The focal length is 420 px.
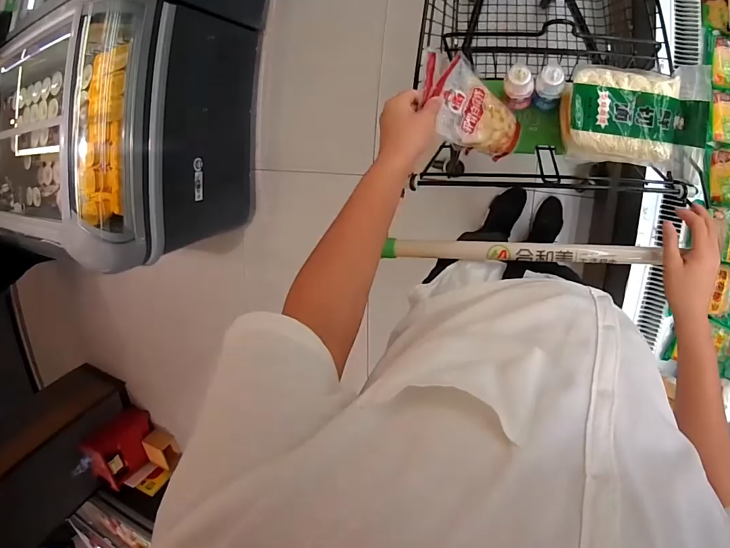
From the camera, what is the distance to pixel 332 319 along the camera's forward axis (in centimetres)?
45.5

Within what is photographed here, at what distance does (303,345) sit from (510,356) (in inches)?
6.58

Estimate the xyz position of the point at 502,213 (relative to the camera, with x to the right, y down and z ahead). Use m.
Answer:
(0.496, -0.222, 1.453)

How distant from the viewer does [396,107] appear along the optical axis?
569 millimetres

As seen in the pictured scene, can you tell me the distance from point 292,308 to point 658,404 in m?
0.38

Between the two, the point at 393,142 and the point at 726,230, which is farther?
the point at 726,230

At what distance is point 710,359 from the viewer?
1.254 feet

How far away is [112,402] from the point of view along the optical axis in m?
2.63

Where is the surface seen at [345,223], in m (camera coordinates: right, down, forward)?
(-0.024, -0.059, 0.489)

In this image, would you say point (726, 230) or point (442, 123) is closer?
point (442, 123)

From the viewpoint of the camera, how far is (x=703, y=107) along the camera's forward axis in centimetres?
44.9

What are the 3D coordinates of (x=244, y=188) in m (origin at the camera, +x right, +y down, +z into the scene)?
(-0.556, -0.371, 1.813)

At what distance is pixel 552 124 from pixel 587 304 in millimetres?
466

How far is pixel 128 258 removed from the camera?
3.885 feet

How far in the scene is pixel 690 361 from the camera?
0.40 meters

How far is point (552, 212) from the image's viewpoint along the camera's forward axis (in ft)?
4.53

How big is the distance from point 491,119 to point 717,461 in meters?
0.63

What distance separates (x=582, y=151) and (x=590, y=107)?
3.37 inches

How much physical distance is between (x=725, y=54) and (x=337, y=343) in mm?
1119

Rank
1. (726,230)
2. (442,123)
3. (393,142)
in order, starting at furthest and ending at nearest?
(726,230) > (442,123) > (393,142)

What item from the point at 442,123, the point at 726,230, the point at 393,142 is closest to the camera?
the point at 393,142

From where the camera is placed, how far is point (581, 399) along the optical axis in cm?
27.5
